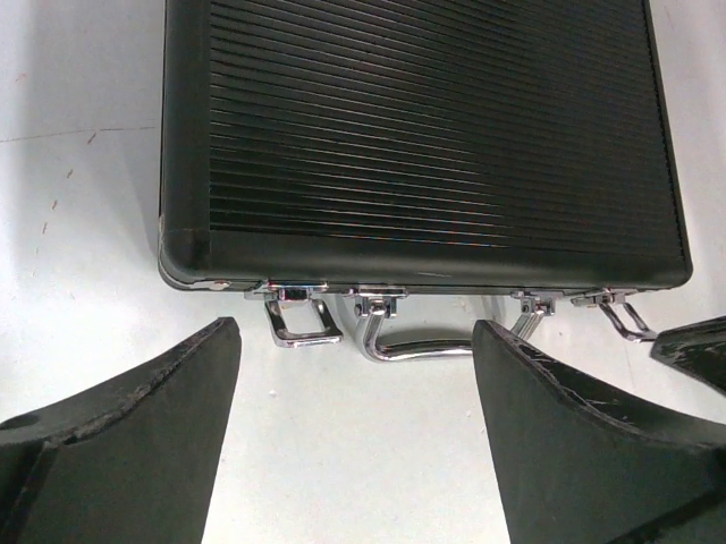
Depth estimate for the point at (x=123, y=119), please. Use inches. Leave out the unit. 9.0
Depth estimate for the handle at (x=431, y=349), please. Use inches. Leave out the unit. 10.7
Depth estimate for the point at (x=501, y=58), please. Use inches. Leave out the unit. 10.0
Depth estimate for the point at (x=66, y=203), please. Use inches. Leave out the unit. 8.3
Depth estimate for the point at (x=525, y=176), please. Use inches. Leave out the unit. 9.6
Depth estimate for the point at (x=302, y=281), please. Use inches. Leave out the unit. 7.6
Range to the point at (x=442, y=282) in inches? Leave out the unit. 8.7
